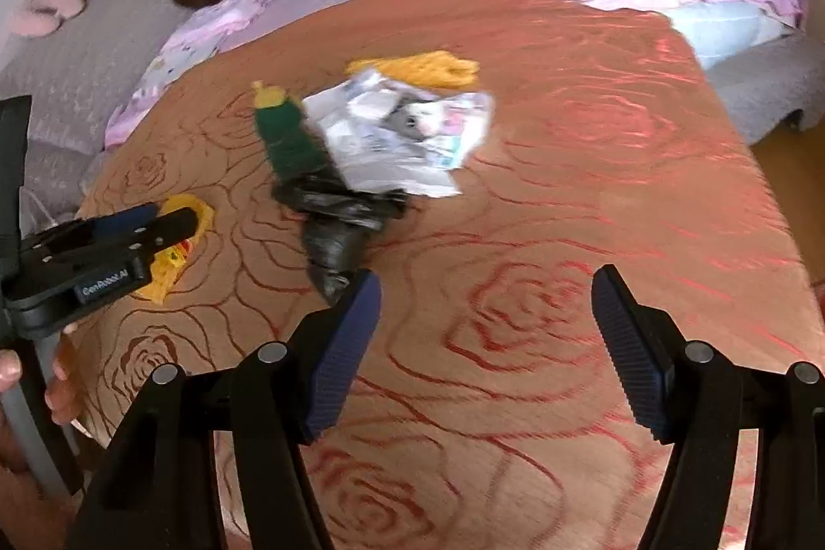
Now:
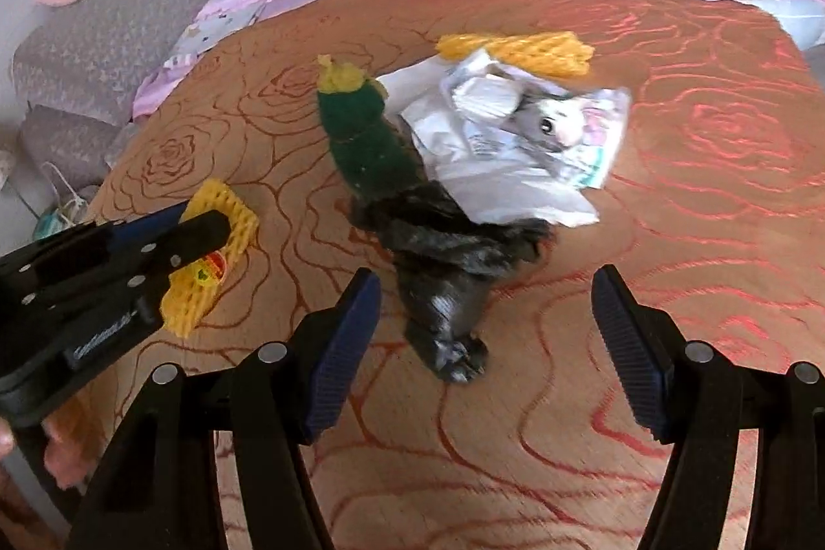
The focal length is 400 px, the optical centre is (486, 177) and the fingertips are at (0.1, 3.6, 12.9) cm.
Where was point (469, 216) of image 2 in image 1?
[349, 186]
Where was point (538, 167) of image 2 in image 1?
[416, 157]
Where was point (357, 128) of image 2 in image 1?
[282, 134]
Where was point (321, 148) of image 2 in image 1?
[262, 155]
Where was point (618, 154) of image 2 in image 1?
[482, 143]
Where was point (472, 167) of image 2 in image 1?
[365, 158]
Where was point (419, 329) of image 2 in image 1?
[314, 267]
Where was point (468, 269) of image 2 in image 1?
[343, 219]
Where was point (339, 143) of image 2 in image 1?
[270, 146]
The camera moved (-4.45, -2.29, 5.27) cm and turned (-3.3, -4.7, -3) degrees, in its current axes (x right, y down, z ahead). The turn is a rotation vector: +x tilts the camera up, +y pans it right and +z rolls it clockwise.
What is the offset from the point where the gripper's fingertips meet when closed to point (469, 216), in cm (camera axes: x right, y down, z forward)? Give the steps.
Match in image 1: (349, 186)
Lens distortion: too large to triangulate
Depth by eye ~ 13.6 cm
Right of the camera = (x - centre x) * depth / focal length = (469 - 486) * 13.6 / 400 = -0.6 cm
Down from the camera = (y - centre y) * depth / focal length = (216 - 177) * 13.6 / 400 = 1.3 cm
From the fingertips = (right, down, depth) - fingertips = (-0.6, 1.3, 13.6) - (0.1, 3.6, 12.9) = (-0.7, -2.3, 0.7) cm
Is that point where the fingertips would close? no
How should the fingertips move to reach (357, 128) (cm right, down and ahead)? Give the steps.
Match in image 1: (282, 134)
Lens distortion: too large to triangulate
Depth by eye ~ 16.7 cm
Right of the camera ~ -5.6 cm
Down from the camera ~ -2.1 cm
From the fingertips = (right, down, depth) - fingertips = (-5.6, -2.1, 16.7) - (0.1, 3.6, 12.9) = (-5.7, -5.7, 3.8) cm
Is that point where the fingertips would close? no
